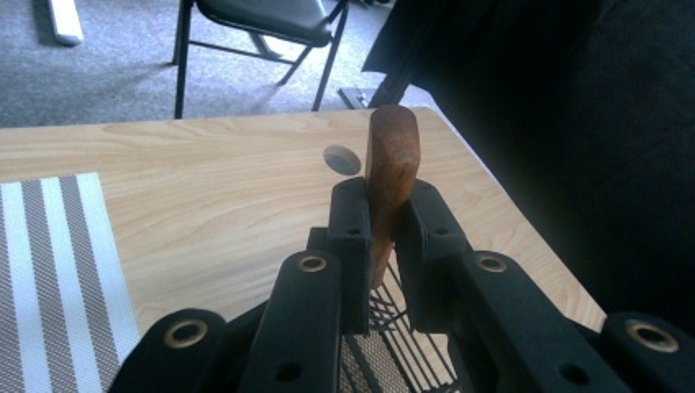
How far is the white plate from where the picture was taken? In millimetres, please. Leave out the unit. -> white plate not found
